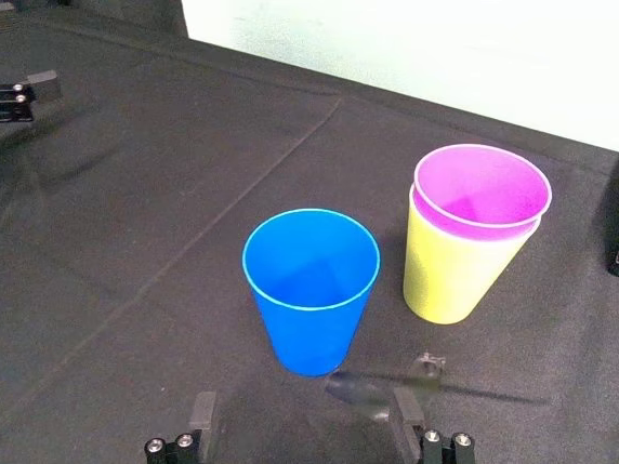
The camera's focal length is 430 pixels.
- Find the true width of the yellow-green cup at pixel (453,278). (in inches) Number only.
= 2.5
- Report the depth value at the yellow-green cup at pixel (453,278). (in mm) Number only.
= 224
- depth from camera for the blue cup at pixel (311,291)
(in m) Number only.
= 0.261
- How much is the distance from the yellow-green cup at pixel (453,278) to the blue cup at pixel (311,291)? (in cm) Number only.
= 8.2
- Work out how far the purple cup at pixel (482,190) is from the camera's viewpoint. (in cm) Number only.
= 24.1
